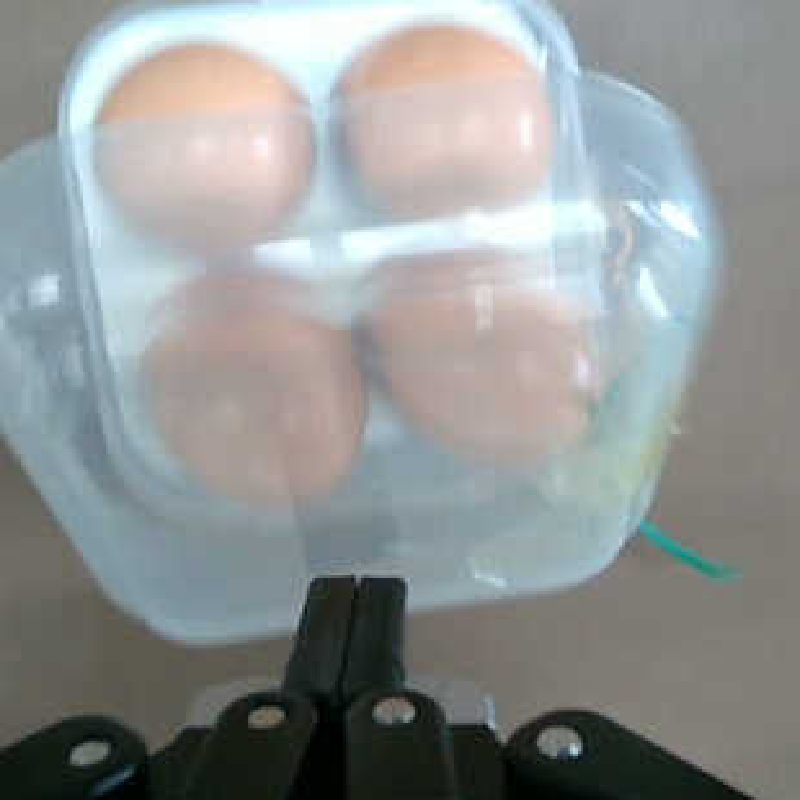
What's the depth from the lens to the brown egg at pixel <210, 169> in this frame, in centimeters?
18.3
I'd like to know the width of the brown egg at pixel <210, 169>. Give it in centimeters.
4.1
